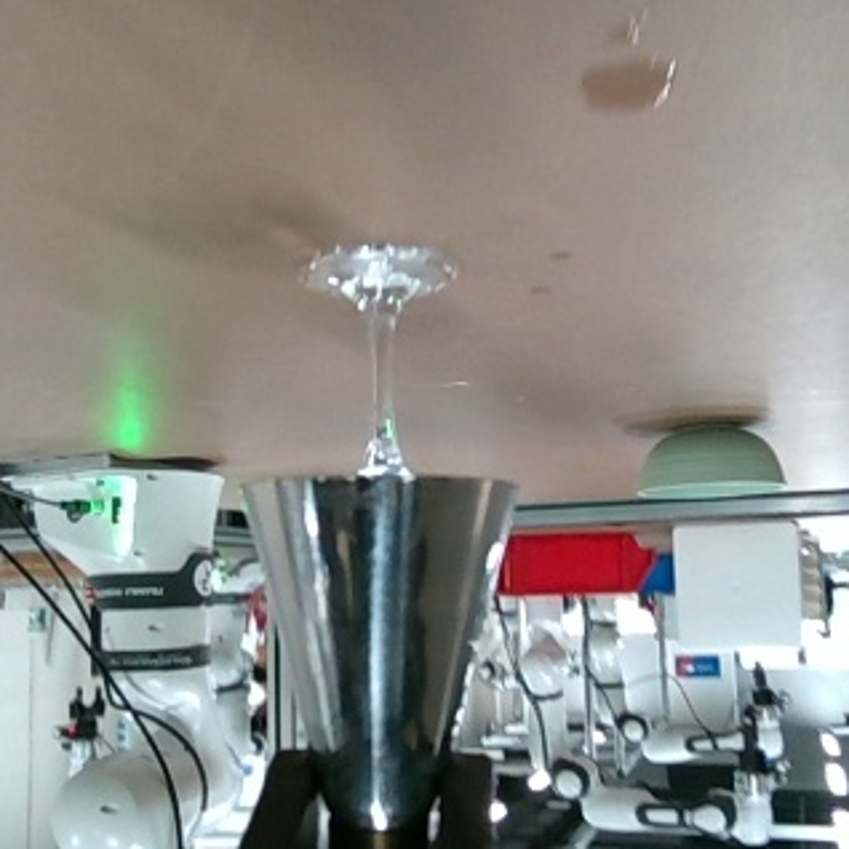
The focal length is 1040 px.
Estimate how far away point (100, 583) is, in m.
1.044
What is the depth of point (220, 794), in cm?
107.3
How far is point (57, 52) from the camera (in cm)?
26.6
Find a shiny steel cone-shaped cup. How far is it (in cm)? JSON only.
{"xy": [377, 567], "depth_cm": 14.3}
